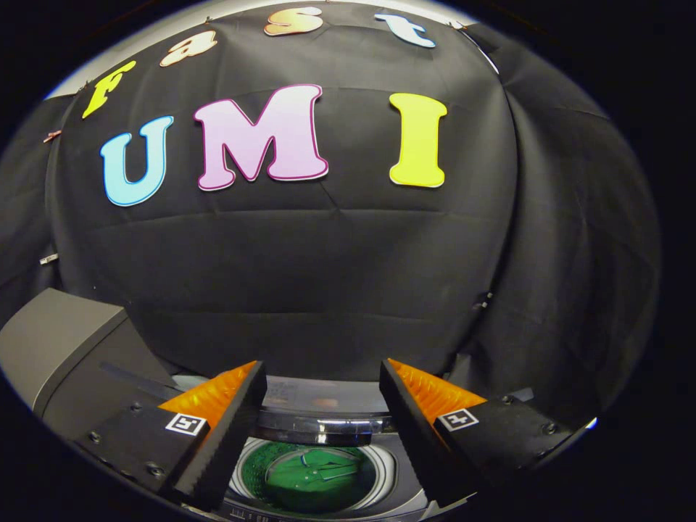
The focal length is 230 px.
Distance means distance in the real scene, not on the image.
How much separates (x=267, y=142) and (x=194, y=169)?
19.1cm

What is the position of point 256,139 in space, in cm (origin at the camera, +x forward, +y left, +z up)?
(41.6, 19.2, 30.8)

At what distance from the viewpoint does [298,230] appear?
0.50 metres

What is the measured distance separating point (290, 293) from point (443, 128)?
60.9 centimetres

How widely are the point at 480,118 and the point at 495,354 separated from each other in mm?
781

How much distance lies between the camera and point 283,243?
51.0 centimetres

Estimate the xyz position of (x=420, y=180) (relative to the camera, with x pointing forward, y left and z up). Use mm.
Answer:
(483, -167, 208)

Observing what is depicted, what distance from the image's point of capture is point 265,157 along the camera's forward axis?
0.43m

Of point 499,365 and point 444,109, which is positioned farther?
point 499,365

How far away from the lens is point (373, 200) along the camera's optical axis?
49.4 cm

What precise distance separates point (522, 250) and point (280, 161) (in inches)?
25.72

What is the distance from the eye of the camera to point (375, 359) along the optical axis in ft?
2.16

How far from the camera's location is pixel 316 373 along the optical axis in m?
0.66

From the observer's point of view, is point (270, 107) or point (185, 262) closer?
point (270, 107)

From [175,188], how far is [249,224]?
0.23 metres

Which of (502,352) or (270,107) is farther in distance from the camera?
(502,352)

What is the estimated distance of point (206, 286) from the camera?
0.53 m

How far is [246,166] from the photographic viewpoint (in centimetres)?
43.7

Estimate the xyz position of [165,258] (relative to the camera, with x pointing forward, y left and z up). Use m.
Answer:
(0.490, 0.489, 0.010)

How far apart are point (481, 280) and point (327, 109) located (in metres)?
0.64

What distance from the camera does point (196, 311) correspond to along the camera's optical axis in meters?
0.55
